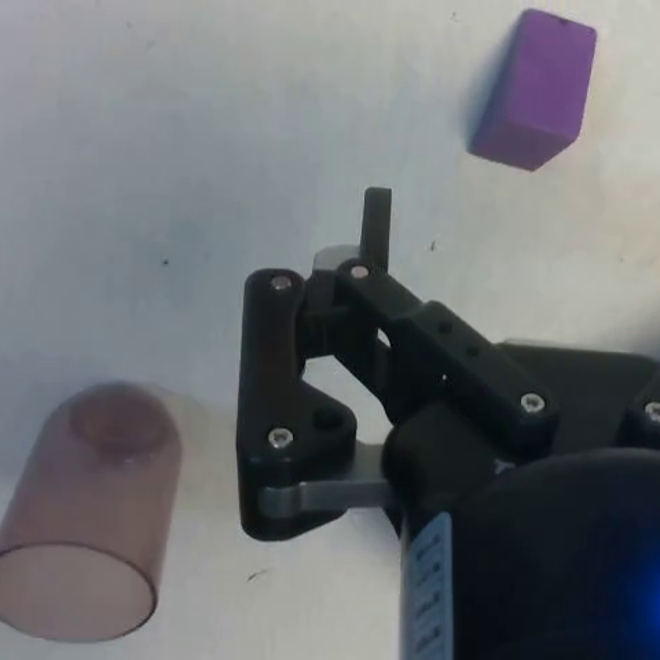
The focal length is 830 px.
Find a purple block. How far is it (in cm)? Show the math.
Pixel: (531, 120)
Endpoints: (500, 78), (583, 110)
Span in the image = sqrt((583 - 500)^2 + (110 - 78)^2) = 89 px
Real span ≈ 3.2 cm
Depth = focal length * real span / span in the image = 830 * 3.2 / 89 = 29.8 cm
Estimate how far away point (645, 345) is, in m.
0.406
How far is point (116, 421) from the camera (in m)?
0.384
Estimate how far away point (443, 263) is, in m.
0.367
